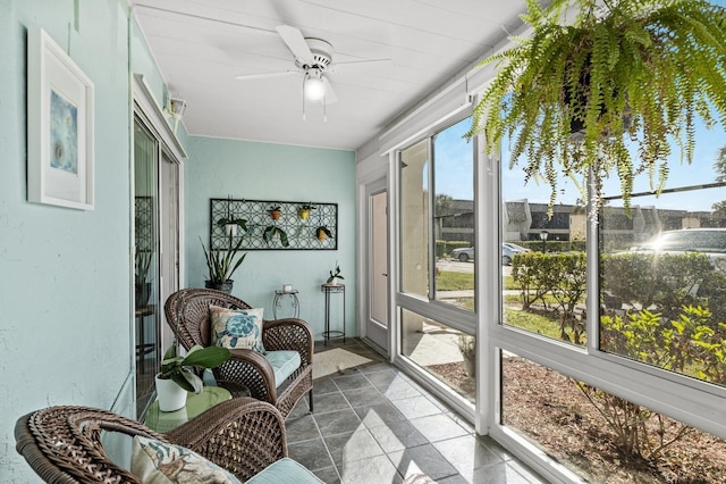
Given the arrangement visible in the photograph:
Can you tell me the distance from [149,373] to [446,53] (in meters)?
2.68

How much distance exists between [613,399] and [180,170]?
3.80 metres

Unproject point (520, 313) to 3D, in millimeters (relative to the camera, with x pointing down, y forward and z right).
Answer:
(416, 2174, 921)

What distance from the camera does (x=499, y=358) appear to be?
2.33 metres

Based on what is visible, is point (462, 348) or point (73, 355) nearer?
point (73, 355)

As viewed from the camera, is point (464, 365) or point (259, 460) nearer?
point (259, 460)

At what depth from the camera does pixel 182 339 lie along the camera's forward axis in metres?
2.22

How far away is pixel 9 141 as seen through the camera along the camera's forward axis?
762 mm

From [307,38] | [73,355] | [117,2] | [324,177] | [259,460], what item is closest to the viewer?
[73,355]

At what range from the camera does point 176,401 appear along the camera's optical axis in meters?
1.69

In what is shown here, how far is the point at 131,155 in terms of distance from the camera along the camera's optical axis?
5.67 feet

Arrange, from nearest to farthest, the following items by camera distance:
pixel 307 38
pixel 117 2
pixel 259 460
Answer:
pixel 259 460
pixel 117 2
pixel 307 38

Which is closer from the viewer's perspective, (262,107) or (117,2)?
(117,2)

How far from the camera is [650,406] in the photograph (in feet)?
4.79

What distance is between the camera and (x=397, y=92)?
114 inches

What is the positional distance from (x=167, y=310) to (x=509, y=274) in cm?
210

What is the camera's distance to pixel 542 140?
93 cm

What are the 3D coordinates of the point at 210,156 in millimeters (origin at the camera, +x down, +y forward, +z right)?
(-939, 4066, -1673)

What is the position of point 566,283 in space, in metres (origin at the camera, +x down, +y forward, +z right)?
(0.21, 1.90, 1.04)

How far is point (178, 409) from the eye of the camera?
1701 mm

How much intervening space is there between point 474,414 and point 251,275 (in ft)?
9.07

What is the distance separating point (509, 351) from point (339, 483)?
3.93ft

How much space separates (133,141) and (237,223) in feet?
7.47
